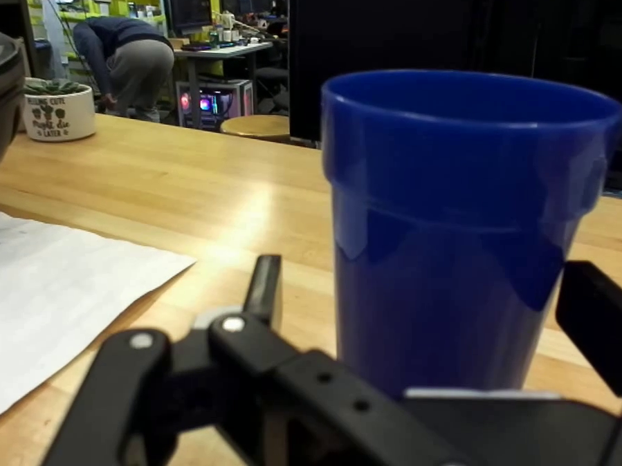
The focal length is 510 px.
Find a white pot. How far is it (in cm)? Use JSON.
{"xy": [59, 115], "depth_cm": 62.6}
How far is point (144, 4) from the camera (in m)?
4.945
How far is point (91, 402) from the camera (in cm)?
8.8
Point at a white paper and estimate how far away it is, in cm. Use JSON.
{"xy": [10, 287], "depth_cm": 31.7}
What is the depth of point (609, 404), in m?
0.246
